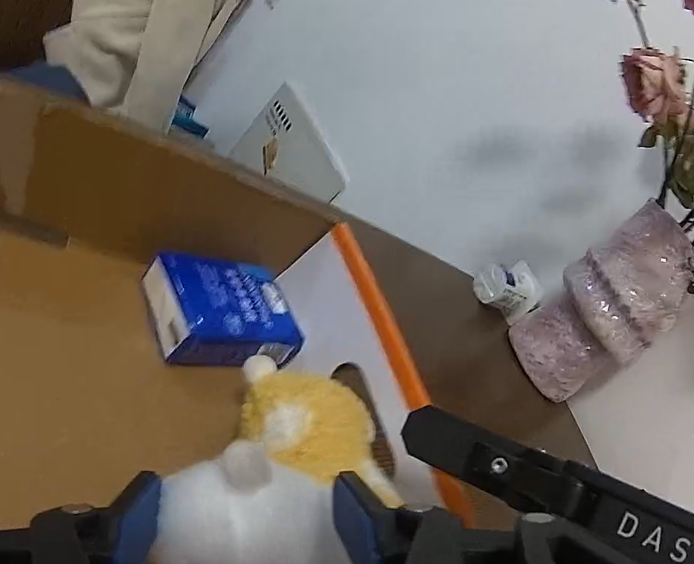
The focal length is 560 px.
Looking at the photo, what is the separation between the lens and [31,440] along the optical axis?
0.569ft

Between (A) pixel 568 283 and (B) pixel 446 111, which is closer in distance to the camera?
(A) pixel 568 283

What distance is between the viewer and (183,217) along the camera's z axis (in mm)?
272

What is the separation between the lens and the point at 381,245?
0.55 m

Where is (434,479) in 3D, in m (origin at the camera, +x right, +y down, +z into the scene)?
(0.039, 0.082, 0.223)

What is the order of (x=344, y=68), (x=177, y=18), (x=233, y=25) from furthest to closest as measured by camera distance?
(x=233, y=25), (x=344, y=68), (x=177, y=18)

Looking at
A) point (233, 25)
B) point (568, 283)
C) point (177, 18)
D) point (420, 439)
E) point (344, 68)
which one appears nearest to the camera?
point (420, 439)

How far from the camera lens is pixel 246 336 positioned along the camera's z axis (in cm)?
26.3

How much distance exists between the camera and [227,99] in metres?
1.53

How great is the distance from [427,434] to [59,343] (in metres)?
0.15

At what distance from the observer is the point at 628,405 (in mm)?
609

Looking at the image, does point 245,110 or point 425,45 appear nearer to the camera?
point 425,45

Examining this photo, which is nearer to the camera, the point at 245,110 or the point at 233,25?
the point at 245,110

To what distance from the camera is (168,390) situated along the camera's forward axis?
23.8cm

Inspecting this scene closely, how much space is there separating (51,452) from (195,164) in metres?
0.15

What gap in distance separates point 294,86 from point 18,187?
1.17 meters

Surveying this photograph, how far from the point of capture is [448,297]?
57.6cm

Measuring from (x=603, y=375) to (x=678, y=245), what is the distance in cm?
21.0

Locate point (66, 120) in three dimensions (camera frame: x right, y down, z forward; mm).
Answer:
(-118, -74, 212)

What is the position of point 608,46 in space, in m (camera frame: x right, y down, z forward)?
(0.411, -0.366, 0.733)

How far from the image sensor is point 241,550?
129 millimetres

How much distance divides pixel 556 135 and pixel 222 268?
66.1 cm

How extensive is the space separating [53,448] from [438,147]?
0.86m
